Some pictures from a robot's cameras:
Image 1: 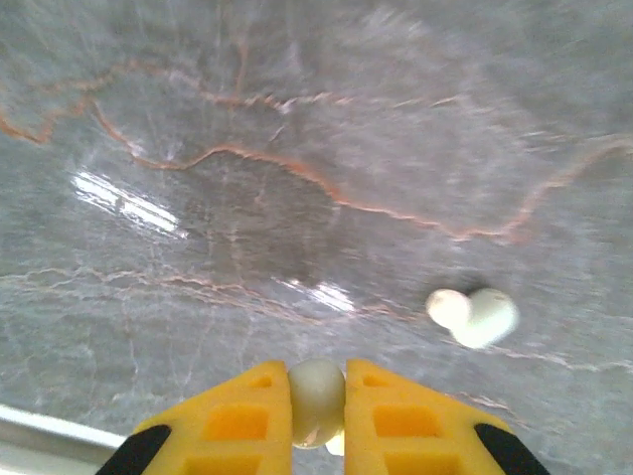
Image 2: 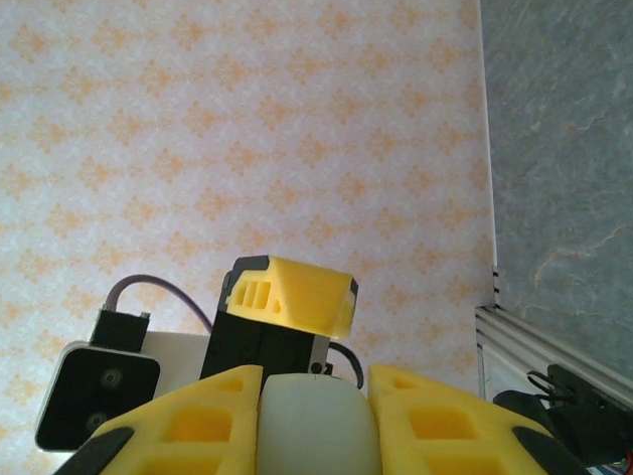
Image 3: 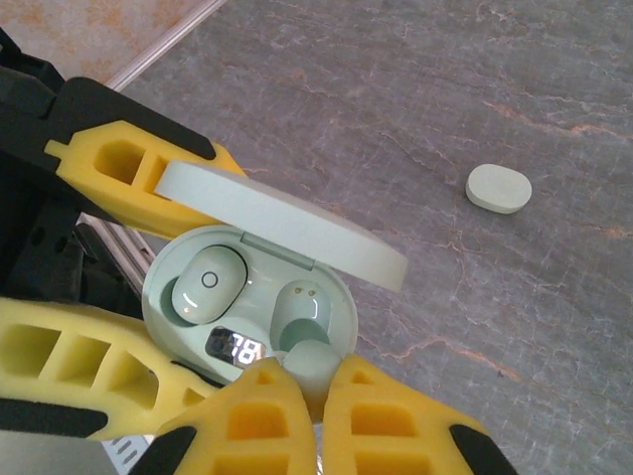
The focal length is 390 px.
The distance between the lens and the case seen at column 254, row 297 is 11 centimeters.
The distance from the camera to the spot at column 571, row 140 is 40 centimeters.
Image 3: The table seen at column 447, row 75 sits 44 centimeters from the camera.
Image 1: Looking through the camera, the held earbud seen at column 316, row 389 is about 8 centimeters away.
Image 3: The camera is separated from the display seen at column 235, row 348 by 11 centimeters.
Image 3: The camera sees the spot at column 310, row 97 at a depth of 47 centimeters.
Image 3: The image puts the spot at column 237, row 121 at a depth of 48 centimeters.
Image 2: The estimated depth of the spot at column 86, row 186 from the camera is 66 centimeters.
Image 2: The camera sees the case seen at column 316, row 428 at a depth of 7 centimeters.
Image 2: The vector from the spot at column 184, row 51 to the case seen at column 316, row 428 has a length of 71 centimeters.
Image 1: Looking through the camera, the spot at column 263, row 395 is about 7 centimeters away.
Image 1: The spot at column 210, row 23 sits 9 centimeters from the camera.
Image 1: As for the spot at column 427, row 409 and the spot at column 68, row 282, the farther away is the spot at column 68, row 282.
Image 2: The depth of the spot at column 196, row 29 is 64 centimeters.
